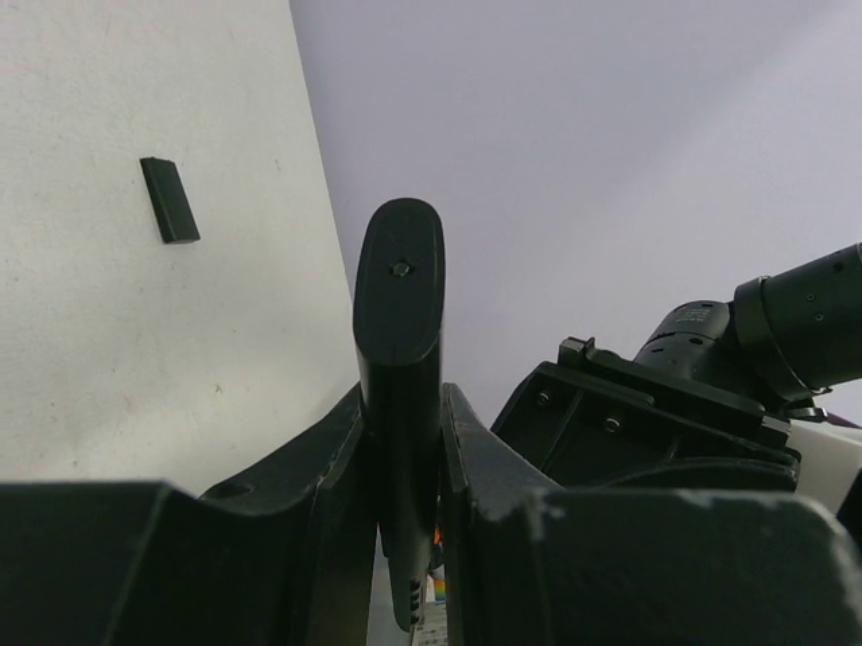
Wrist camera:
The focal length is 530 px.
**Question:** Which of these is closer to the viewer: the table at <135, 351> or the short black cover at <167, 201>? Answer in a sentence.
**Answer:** The table is the nearer one.

